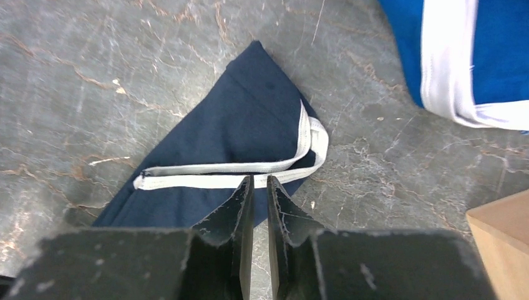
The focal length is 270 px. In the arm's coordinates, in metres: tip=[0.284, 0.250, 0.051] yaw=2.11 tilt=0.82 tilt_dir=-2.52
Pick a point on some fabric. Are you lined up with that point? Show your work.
Fabric: pixel (250, 131)
Spot straight below the gripper: (265, 171)
Gap right in the picture ≈ -0.010 m
Gap up in the picture ≈ 0.027 m
Picture right, in the arm's axes = (cos(yaw), sin(yaw)) = (cos(2.11), sin(2.11)) = (-0.513, 0.858)
Picture up, in the arm's axes = (-sin(yaw), cos(yaw)) = (-0.858, -0.513)
Move = gap right × picture right + gap up × picture up = -0.010 × (-0.513, 0.858) + 0.027 × (-0.858, -0.513) = (-0.018, -0.022) m
Goal = tip + move = (0.284, 0.250) + (-0.018, -0.022) = (0.266, 0.228) m
Distance to move = √((-0.018)² + (-0.022)²) = 0.028 m
Lined up (within 0.02 m)? 0.028 ≥ 0.02, so no
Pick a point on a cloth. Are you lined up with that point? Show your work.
Cloth: pixel (461, 37)
Spot straight below the gripper: (265, 171)
Gap right in the picture ≈ 0.105 m
Gap up in the picture ≈ 0.076 m
Picture right, in the arm's axes = (cos(yaw), sin(yaw)) = (cos(2.11), sin(2.11)) = (-0.513, 0.858)
Picture up, in the arm's axes = (-sin(yaw), cos(yaw)) = (-0.858, -0.513)
Move = gap right × picture right + gap up × picture up = 0.105 × (-0.513, 0.858) + 0.076 × (-0.858, -0.513) = (-0.119, 0.051) m
Goal = tip + move = (0.284, 0.250) + (-0.119, 0.051) = (0.165, 0.301) m
Distance to move = √((-0.119)² + 0.051²) = 0.129 m
Lined up (within 0.02 m)? 0.129 ≥ 0.02, so no
